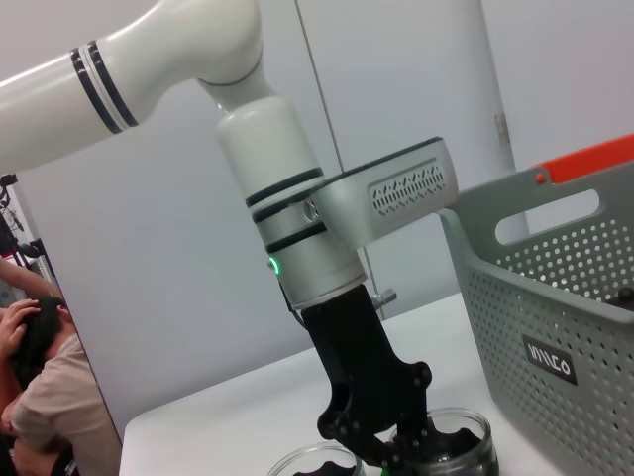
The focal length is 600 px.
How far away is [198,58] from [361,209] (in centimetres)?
14.8

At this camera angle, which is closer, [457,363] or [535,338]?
[535,338]

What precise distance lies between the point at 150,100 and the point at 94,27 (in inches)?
15.78

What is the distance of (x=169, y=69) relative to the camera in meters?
0.404

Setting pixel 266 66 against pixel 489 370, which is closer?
pixel 489 370

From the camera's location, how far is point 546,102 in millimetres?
778

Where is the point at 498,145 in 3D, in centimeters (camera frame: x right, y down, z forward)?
(26.0, -14.2, 89.3)

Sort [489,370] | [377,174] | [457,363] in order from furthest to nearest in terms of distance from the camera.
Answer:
[457,363], [489,370], [377,174]

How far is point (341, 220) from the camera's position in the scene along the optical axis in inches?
15.31

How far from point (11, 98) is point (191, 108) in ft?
1.321

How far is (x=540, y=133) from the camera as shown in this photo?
807mm

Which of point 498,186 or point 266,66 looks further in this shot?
point 266,66

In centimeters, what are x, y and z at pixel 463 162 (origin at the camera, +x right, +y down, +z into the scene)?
(20.7, -11.7, 88.9)

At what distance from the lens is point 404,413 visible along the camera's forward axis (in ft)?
1.443

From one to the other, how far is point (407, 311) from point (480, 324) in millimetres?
407

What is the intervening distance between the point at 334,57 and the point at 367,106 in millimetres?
81

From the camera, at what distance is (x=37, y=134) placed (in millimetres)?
401

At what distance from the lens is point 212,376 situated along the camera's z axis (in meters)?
0.841

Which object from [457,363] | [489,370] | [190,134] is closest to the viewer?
[489,370]

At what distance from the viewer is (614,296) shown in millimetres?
598

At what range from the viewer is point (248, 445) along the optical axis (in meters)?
0.626

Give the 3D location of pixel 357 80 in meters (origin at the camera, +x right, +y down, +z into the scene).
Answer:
(0.047, -0.222, 0.834)

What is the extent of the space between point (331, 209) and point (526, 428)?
0.246 m
